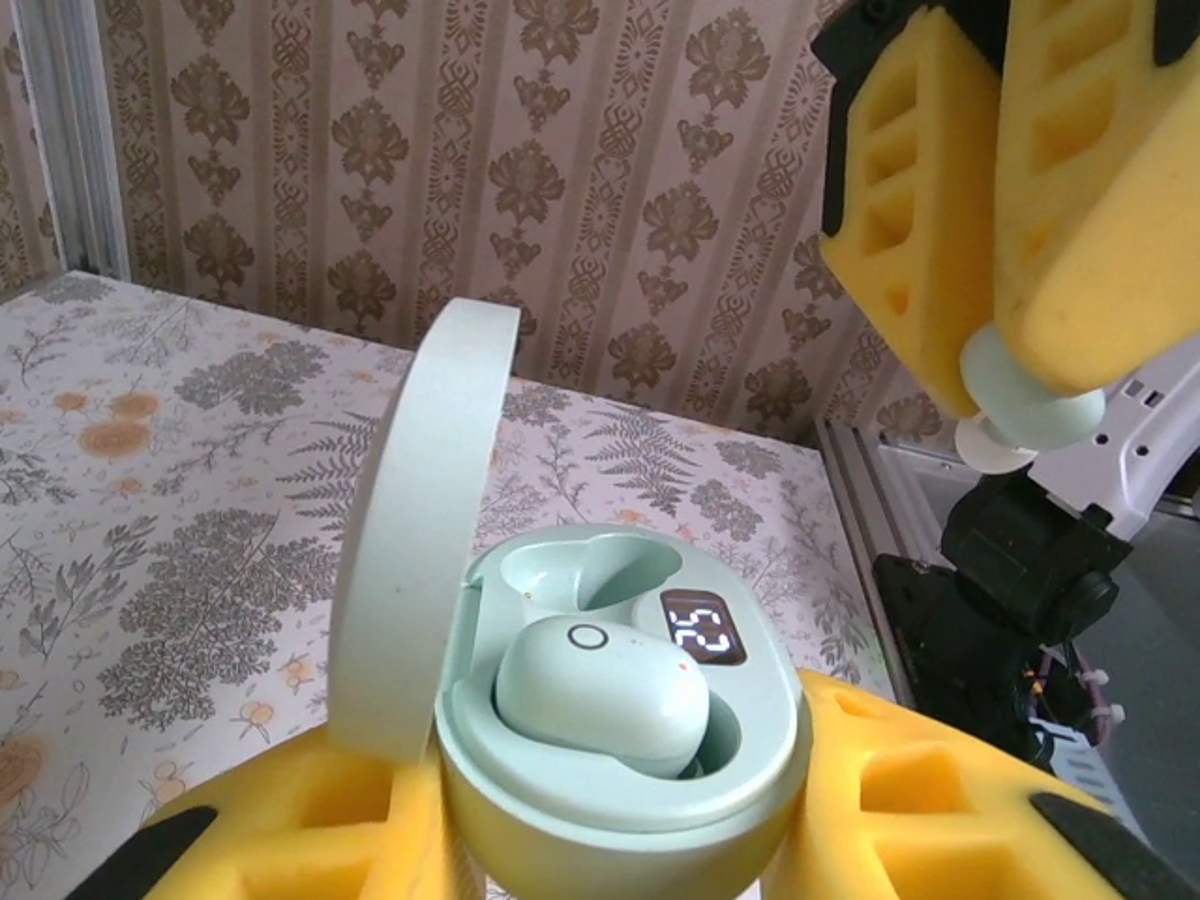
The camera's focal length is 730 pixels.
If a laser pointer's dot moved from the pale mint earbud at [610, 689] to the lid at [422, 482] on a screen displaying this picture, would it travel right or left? left
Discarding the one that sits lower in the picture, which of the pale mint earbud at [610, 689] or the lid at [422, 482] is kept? the lid
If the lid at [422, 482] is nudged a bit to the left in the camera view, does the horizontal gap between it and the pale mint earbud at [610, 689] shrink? no
